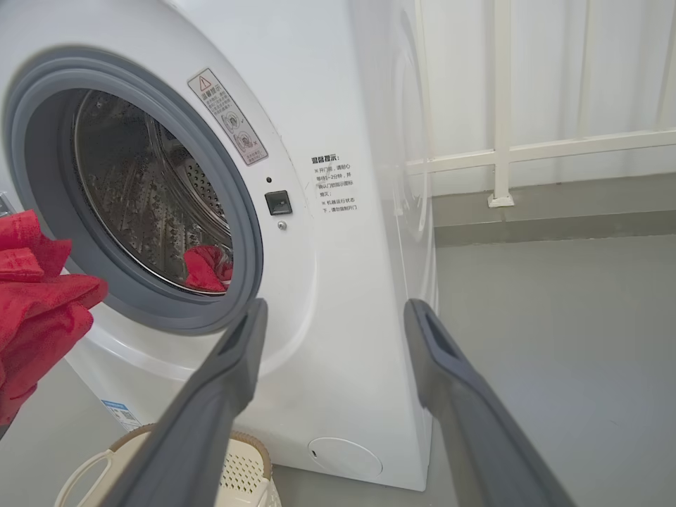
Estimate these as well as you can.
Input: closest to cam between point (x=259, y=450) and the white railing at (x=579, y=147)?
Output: Point (x=259, y=450).
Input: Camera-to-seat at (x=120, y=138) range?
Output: I can't spot any seat.
